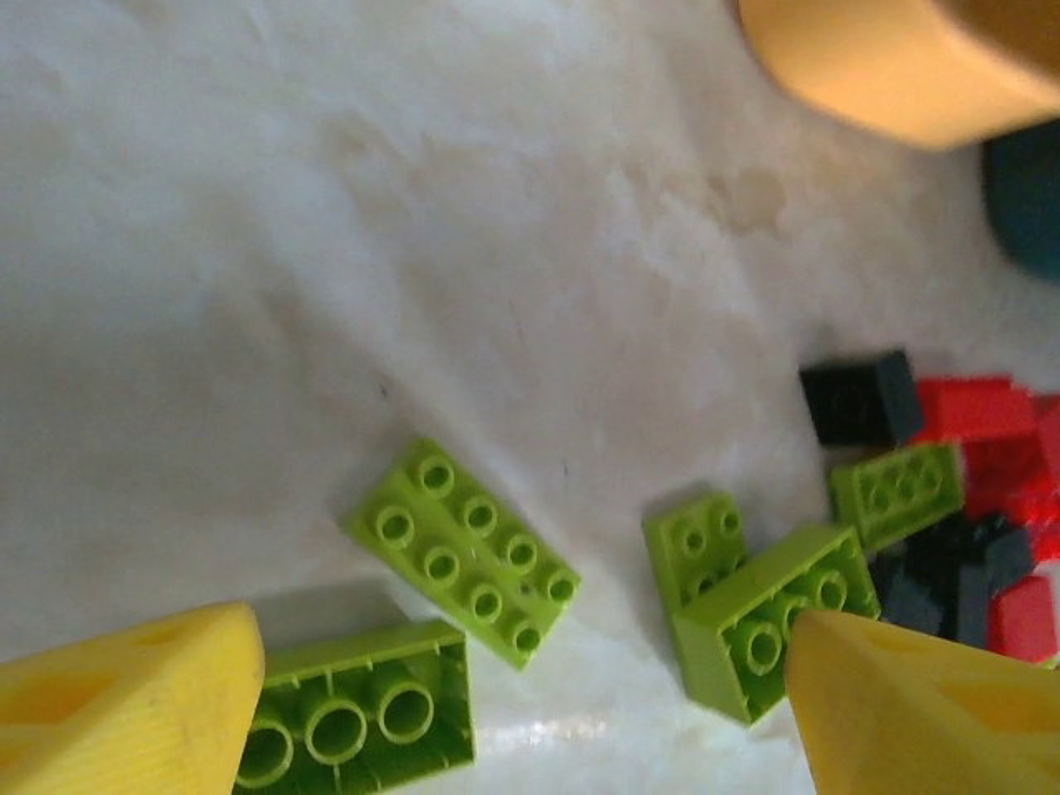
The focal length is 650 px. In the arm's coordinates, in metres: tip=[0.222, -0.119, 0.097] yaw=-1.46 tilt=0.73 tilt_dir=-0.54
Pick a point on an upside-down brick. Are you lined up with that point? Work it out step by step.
Upside-down brick: pixel (356, 721)
Spot straight below the gripper: (364, 564)
Error right in the picture: about -0.007 m
Error up in the picture: about -0.032 m
Picture right, in the arm's axes = (cos(yaw), sin(yaw)) = (cos(-1.46), sin(-1.46)) = (0.111, -0.994)
Picture up, in the arm's axes = (-sin(yaw), cos(yaw)) = (0.994, 0.111)
Move = error right * picture right + error up * picture up = -0.007 * (0.111, -0.994) + (-0.032) * (0.994, 0.111) = (-0.033, 0.003) m
Goal = tip + move = (0.222, -0.119) + (-0.033, 0.003) = (0.189, -0.116) m
Length of the move = sqrt((-0.033)^2 + 0.003^2) = 0.033 m
Lined up (within 0.02 m)? 0.033 >= 0.02, so no
